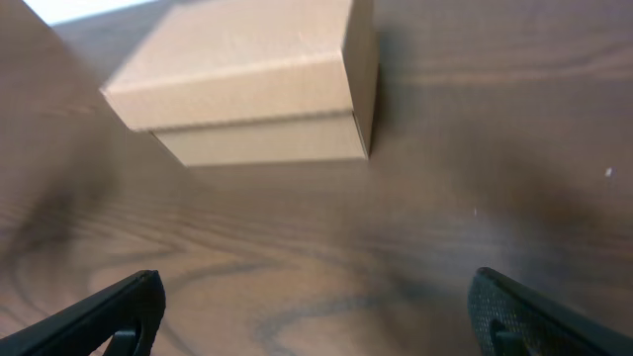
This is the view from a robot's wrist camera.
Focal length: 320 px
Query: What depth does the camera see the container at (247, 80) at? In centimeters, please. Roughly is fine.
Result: The container at (247, 80) sits about 21 centimeters away.
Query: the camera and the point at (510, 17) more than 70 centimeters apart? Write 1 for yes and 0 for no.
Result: 0
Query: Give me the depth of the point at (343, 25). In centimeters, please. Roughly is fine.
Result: About 20 centimeters.
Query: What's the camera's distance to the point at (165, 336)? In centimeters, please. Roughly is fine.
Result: About 23 centimeters.
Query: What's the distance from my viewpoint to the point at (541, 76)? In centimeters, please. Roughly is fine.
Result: Maybe 26 centimeters.
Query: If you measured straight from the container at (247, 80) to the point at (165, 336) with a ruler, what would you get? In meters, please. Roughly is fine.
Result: The distance is about 0.19 meters.
